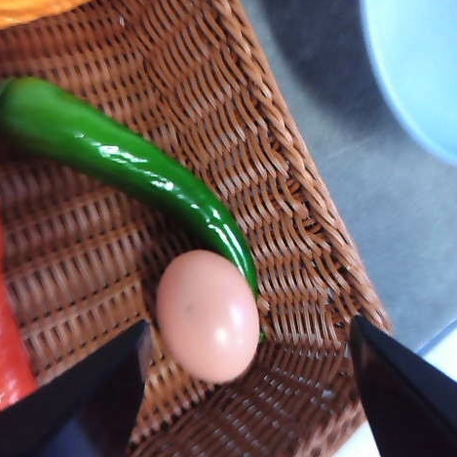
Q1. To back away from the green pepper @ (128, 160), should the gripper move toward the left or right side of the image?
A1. right

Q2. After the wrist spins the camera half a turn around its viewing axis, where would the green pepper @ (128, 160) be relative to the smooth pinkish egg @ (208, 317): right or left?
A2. right

